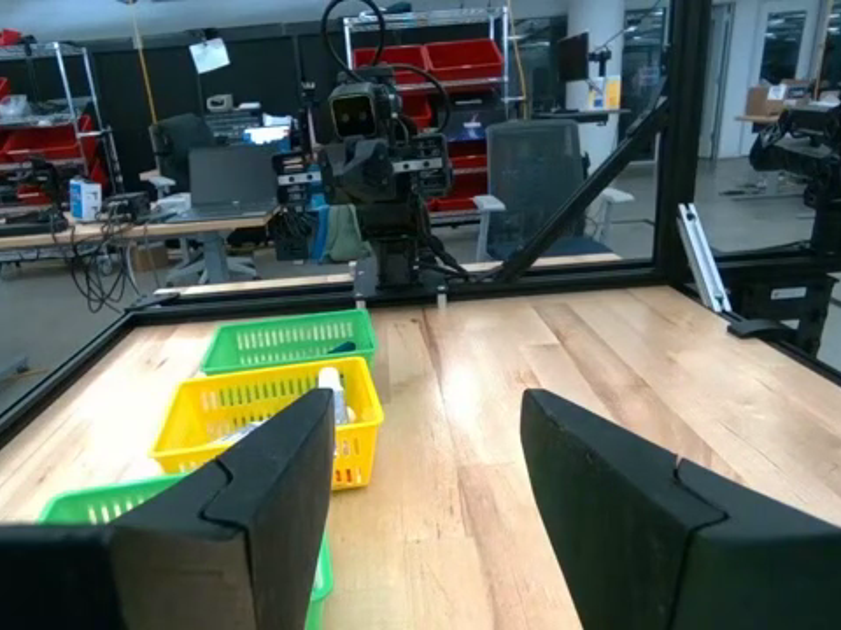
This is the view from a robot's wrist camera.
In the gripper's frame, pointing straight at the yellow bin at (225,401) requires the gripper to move down.
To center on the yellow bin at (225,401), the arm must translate left.
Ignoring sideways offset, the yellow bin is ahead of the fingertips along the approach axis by 31 centimetres.
